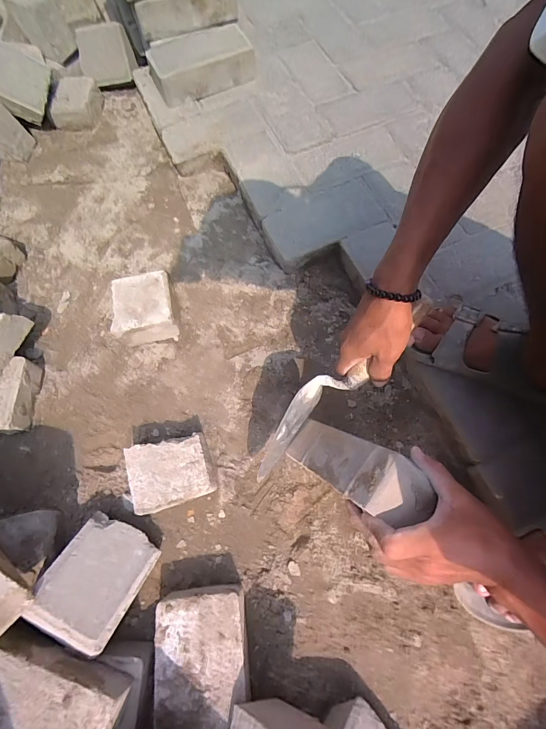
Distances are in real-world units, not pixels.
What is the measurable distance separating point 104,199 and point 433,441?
77.8cm

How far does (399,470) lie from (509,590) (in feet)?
0.415

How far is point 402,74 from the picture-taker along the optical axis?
0.744 meters

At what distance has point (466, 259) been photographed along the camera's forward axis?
58.6cm

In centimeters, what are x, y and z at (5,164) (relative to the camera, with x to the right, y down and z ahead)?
(-58.2, -43.5, 76.1)

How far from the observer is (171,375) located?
0.597 m

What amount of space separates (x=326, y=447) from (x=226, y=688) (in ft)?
0.987

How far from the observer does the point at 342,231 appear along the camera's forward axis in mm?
622

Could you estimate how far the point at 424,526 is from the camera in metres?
0.296

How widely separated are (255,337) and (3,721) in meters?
0.541

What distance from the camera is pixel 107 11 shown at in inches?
33.79

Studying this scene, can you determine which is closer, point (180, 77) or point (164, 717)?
point (164, 717)

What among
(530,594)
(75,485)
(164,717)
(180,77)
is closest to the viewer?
(530,594)

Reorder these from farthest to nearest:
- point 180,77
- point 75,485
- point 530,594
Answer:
1. point 180,77
2. point 75,485
3. point 530,594

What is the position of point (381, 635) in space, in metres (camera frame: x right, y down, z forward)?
(0.146, 0.365, 0.470)

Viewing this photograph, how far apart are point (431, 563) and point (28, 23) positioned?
115.9 cm

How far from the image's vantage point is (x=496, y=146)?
311mm

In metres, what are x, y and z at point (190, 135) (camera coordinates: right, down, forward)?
(-0.165, -0.456, 0.697)

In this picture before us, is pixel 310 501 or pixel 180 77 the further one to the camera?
pixel 180 77

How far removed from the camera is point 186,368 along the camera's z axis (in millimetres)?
601

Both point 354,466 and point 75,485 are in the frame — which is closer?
point 354,466

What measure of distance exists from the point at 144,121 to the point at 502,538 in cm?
100.6

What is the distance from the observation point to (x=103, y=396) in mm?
585
